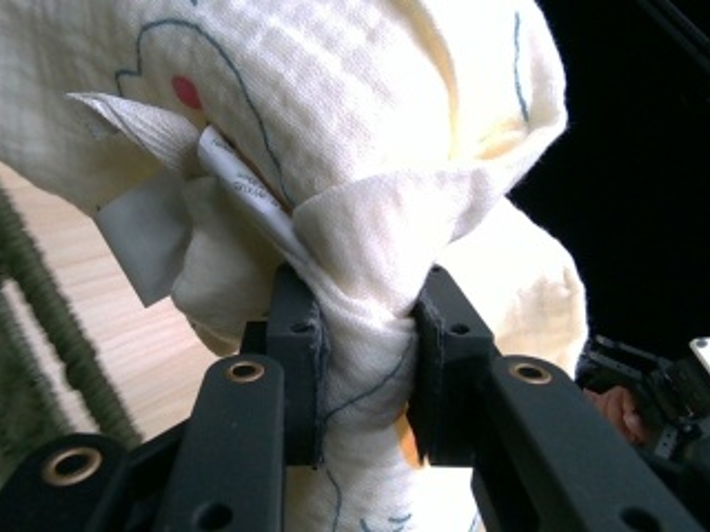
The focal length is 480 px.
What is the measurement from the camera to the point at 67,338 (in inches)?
5.45

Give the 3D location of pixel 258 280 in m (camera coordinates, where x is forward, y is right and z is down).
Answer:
(0.096, -0.020, 0.003)

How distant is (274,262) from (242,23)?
0.144ft

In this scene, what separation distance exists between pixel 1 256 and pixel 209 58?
120mm

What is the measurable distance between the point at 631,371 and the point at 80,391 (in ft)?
1.496

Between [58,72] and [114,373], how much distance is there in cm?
21.1

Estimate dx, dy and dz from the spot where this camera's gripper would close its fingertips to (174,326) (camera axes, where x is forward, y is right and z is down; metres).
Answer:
(0.194, -0.119, 0.033)

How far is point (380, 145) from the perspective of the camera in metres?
0.083

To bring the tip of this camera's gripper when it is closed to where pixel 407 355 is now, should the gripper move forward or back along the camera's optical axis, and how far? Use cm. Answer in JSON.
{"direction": "back", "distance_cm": 2.7}

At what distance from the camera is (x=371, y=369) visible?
0.085 meters

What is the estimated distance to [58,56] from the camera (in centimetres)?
9.6

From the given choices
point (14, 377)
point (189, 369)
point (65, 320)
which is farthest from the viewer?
point (189, 369)

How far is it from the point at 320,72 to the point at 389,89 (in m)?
0.012

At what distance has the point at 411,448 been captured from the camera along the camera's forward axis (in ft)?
0.295

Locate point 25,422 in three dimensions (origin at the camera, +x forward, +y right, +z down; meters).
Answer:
(0.198, -0.144, 0.069)

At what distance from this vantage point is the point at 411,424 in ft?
0.293

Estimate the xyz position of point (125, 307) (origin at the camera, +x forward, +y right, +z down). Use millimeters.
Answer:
(293, -145, 26)

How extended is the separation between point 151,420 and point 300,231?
0.745 ft

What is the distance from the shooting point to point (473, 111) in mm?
89

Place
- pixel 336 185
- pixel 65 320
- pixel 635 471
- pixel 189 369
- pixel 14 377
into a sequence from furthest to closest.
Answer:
pixel 189 369 → pixel 14 377 → pixel 65 320 → pixel 336 185 → pixel 635 471

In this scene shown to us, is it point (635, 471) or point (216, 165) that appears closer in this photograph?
point (635, 471)

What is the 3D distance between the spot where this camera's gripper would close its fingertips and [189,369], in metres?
0.219

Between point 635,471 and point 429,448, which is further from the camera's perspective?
point 429,448

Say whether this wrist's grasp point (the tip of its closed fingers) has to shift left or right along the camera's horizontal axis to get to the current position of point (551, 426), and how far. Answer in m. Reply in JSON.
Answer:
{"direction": "right", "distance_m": 0.024}

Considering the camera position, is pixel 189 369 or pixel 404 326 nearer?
pixel 404 326

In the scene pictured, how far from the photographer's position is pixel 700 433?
1.385ft

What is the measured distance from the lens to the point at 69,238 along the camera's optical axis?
29.6 centimetres
